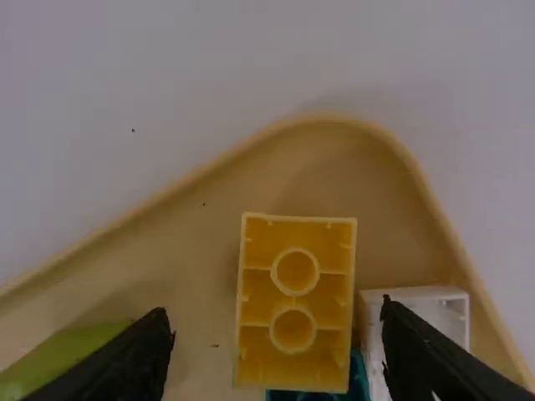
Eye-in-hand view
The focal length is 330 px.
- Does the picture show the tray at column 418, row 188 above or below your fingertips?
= above
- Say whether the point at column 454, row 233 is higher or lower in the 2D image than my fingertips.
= higher
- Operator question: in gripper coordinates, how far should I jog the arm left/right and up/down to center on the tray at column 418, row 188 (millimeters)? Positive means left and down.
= (-49, -28)
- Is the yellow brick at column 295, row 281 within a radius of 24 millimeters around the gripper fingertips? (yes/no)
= yes
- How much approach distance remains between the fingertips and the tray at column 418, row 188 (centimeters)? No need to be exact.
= 3
